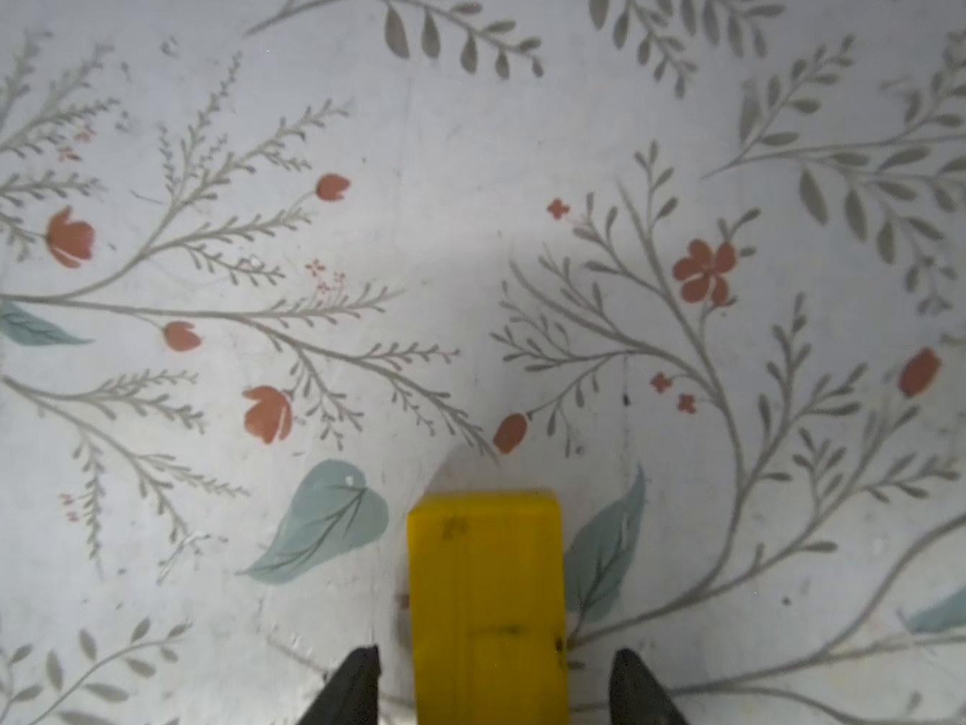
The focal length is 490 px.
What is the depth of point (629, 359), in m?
0.10
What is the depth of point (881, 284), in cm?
10.0
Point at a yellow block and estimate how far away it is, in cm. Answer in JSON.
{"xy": [484, 540], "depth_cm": 9.2}
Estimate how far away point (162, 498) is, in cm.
10.8
